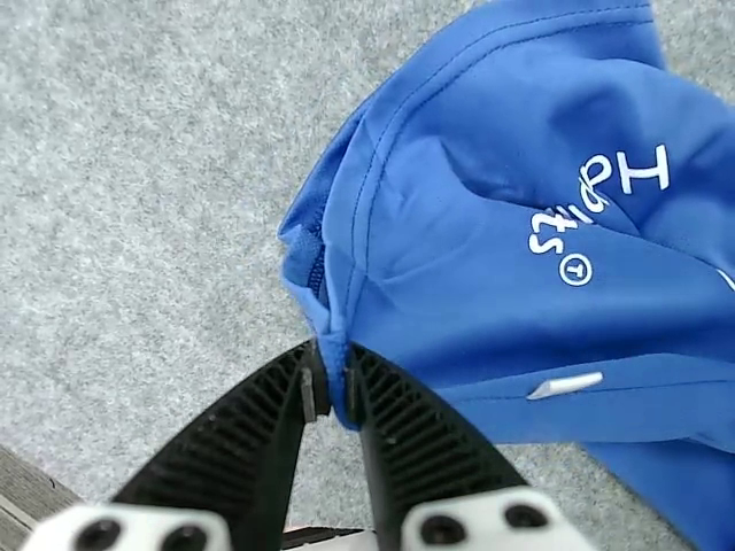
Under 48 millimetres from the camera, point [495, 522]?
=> no
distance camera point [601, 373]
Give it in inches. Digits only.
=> 7.2
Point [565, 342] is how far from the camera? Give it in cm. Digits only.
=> 19.2
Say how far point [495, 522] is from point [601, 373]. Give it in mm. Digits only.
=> 132
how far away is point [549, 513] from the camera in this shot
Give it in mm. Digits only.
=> 71
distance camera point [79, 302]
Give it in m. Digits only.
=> 0.234
